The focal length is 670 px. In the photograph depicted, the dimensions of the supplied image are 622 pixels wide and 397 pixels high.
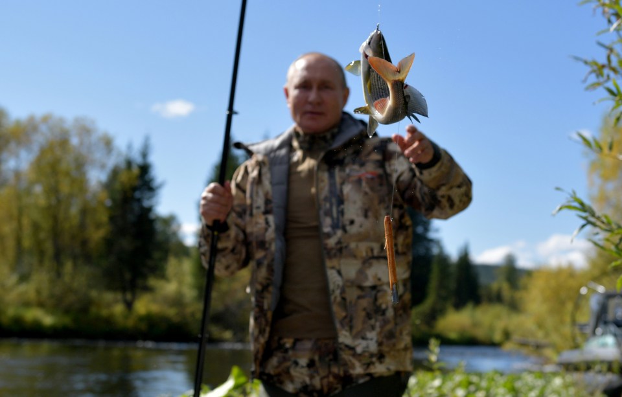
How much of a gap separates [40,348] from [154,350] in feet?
13.1

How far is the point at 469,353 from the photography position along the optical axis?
33188mm

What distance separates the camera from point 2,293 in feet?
102

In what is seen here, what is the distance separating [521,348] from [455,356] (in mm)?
7536

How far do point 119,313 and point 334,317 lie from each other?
3271cm

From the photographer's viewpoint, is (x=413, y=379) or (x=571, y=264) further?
(x=571, y=264)

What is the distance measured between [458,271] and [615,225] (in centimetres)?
5034

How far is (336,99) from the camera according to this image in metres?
2.49

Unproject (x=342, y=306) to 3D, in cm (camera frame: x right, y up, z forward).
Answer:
(11, -37, 229)

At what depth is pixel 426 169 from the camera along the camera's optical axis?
2129 millimetres

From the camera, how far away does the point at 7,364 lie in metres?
16.5

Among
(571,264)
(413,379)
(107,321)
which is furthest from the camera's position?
(107,321)

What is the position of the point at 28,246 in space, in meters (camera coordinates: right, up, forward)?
(-14.64, -2.48, 34.84)

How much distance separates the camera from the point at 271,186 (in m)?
2.54

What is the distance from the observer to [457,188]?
2.25 meters

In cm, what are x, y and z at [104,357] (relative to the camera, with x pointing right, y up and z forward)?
(-641, -493, 2091)

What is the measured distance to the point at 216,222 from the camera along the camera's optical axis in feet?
8.30

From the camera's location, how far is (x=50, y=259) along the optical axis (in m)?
35.1

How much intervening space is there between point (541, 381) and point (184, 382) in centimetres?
883

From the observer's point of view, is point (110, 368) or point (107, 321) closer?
point (110, 368)

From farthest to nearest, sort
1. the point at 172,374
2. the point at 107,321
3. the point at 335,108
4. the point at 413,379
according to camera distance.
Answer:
the point at 107,321, the point at 172,374, the point at 413,379, the point at 335,108

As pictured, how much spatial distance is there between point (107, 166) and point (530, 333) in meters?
23.1

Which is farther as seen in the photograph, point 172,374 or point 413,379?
point 172,374
